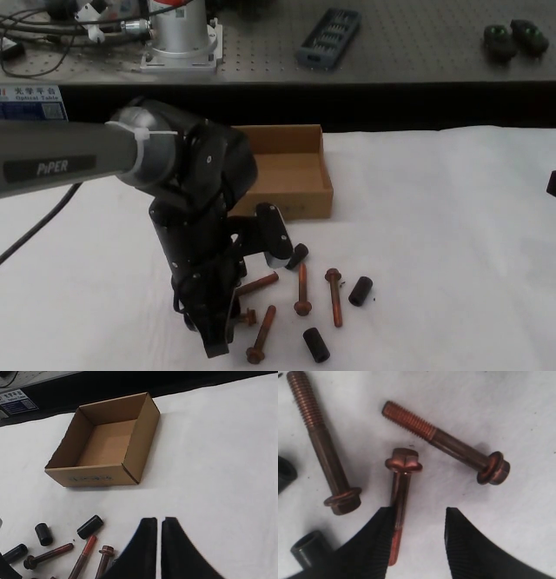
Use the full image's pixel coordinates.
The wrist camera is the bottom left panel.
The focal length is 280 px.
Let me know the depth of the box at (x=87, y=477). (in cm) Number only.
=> 44
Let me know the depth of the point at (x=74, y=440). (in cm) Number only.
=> 53
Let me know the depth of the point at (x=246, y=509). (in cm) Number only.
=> 32
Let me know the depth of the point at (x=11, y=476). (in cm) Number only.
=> 61
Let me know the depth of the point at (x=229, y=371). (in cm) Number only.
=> 50
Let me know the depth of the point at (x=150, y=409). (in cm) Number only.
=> 47
